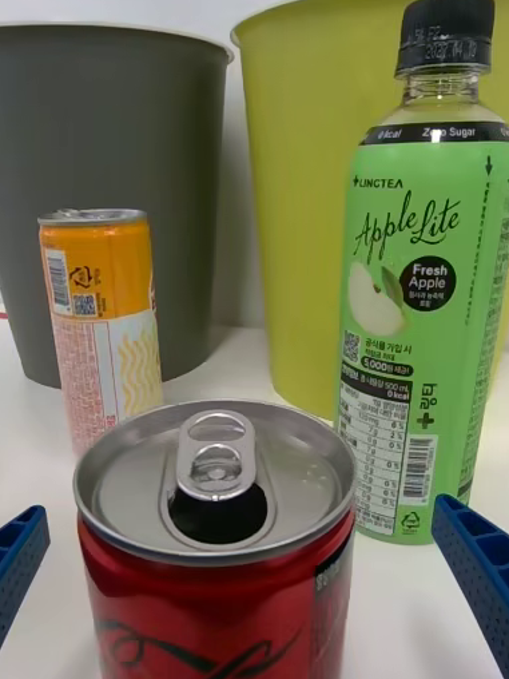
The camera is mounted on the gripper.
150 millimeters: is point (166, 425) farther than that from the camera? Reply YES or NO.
NO
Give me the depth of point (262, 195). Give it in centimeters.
32.6 centimeters
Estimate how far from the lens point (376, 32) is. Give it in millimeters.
241 millimeters
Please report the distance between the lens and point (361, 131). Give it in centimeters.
26.1 centimeters
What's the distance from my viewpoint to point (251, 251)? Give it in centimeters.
48.8 centimeters
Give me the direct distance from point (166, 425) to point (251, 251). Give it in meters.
0.389 meters
